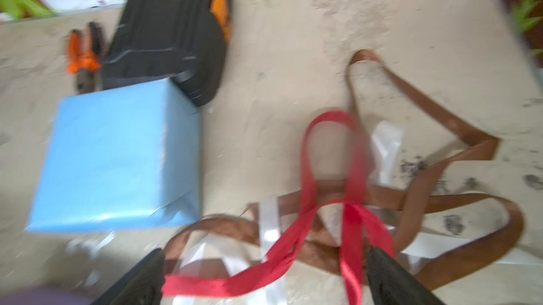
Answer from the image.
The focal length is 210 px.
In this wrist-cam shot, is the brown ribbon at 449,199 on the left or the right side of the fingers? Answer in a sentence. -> Aligning the TCP with the brown ribbon at 449,199 requires a shift to the right.
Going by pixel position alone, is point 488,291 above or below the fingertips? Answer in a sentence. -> Point 488,291 appears below the fingertips in the frame.
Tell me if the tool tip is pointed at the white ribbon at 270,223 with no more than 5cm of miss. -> No.
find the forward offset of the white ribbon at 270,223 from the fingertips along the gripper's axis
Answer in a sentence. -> The along-axis distance from the fingertips to the white ribbon at 270,223 works out to 108mm.
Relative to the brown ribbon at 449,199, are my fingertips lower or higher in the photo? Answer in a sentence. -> The fingertips are lower in the photo.
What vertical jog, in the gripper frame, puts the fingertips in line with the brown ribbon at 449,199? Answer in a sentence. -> In the tool frame, the vertical correction needed to align with the brown ribbon at 449,199 is 56mm down.
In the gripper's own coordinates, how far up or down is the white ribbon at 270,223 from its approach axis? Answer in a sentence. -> The TCP, moving up or down in gripper coordinates to center on the white ribbon at 270,223, needs to go 93mm down.
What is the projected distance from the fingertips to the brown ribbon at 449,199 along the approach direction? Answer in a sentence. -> The forward offset of the brown ribbon at 449,199 from the gripper's fingertips along the gripper's axis is 105mm.
